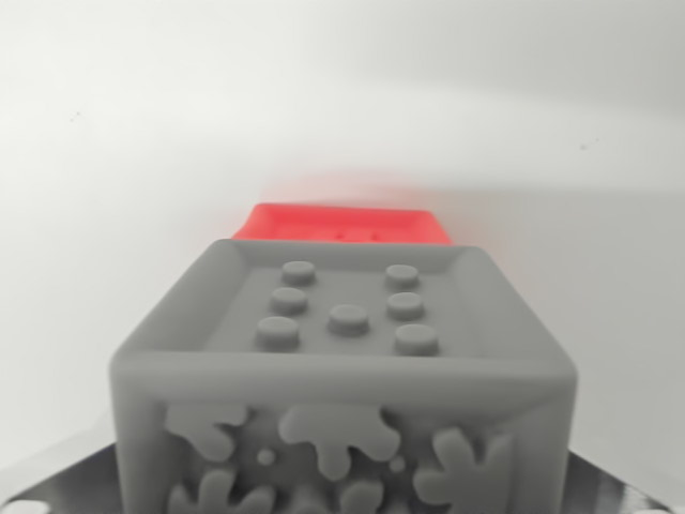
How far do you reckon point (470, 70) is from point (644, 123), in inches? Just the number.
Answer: 2.1
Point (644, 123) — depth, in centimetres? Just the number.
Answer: 15.8
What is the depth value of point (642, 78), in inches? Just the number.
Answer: 6.1
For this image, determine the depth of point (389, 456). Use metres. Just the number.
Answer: 0.069
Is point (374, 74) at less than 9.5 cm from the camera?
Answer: Nope
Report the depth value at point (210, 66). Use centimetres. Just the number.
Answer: 15.3
